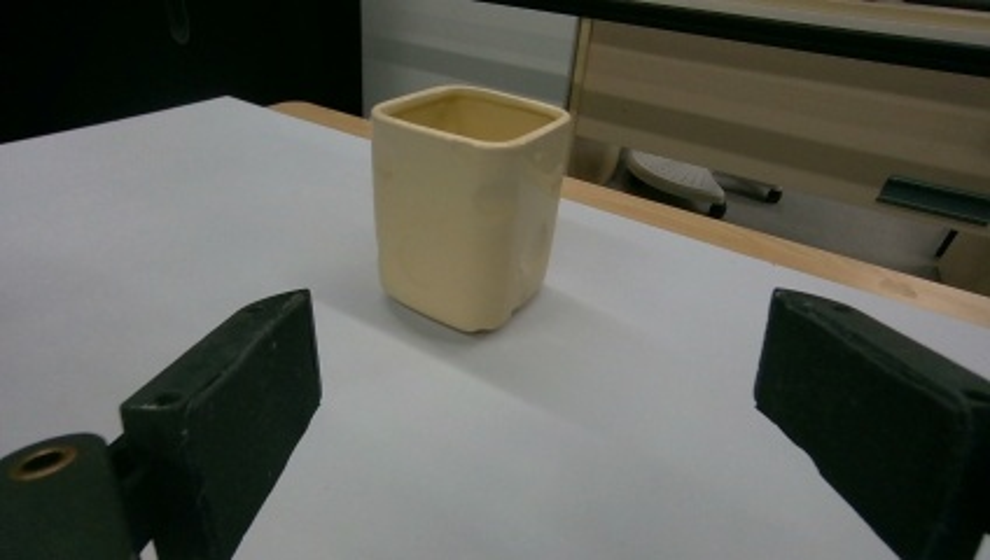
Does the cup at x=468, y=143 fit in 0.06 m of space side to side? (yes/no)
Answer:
no
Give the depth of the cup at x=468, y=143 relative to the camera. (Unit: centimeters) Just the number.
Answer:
21.3
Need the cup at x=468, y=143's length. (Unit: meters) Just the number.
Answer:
0.137
